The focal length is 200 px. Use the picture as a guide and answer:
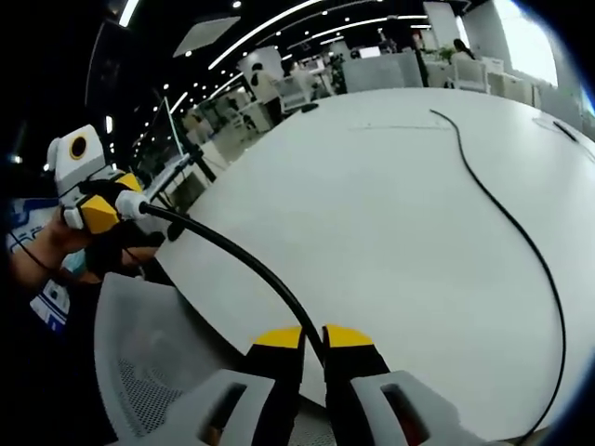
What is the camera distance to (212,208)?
1.663 ft

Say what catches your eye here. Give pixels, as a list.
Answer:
- gland (131,207)
- cable (247,257)

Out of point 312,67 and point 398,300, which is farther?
point 312,67

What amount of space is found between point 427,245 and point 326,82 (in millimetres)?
3929

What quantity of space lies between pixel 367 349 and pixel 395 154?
15.05 inches

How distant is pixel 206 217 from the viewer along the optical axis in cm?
48.5

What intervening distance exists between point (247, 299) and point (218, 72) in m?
6.370

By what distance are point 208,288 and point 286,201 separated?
22.0cm

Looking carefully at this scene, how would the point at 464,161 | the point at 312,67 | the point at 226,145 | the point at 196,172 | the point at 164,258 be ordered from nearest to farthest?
the point at 464,161 < the point at 164,258 < the point at 196,172 < the point at 312,67 < the point at 226,145

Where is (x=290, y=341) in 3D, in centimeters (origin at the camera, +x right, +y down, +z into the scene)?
(-0.7, 5.2, 8.2)

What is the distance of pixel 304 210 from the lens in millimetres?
339

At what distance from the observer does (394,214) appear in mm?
257

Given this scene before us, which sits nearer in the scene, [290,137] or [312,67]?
[290,137]

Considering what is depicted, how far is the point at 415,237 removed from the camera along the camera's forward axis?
0.220 m

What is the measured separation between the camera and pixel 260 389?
46 mm

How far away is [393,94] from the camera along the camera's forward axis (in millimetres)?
678

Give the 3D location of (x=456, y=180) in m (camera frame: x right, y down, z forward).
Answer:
(0.247, -0.082, 0.244)

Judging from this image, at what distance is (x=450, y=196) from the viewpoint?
0.764 ft
